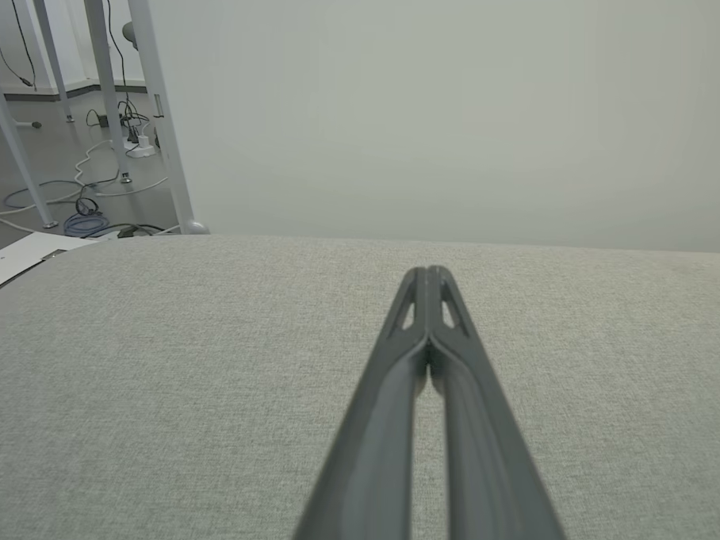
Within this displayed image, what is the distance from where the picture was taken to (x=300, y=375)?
0.887ft

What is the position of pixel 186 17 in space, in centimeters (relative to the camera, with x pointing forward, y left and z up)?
(53.3, 23.6, 34.6)

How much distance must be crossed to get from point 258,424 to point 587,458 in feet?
0.637

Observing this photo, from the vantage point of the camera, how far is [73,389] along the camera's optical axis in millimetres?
271

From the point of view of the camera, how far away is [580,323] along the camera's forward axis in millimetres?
303

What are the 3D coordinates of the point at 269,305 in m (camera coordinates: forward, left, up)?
(0.332, 0.074, -0.029)

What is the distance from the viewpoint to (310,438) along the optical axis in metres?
0.232

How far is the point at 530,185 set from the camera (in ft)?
2.032

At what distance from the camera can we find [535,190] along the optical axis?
0.623 m

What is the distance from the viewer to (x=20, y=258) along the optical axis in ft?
2.516

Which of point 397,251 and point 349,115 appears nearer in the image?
point 397,251

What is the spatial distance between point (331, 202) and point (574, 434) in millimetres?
536

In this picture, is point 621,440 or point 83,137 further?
point 83,137

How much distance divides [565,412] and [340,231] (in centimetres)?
53.0

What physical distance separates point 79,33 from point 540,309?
2986 mm

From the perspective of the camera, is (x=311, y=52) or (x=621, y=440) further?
(x=311, y=52)

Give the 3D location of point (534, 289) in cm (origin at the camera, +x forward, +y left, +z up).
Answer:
(34.9, -16.5, -1.8)

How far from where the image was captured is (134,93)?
7.632 feet

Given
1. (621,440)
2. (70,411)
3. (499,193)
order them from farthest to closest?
1. (499,193)
2. (70,411)
3. (621,440)

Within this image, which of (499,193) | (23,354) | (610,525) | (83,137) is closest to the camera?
(610,525)

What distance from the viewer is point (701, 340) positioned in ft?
0.930

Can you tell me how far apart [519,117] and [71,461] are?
622 mm

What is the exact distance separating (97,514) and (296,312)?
16.8 centimetres
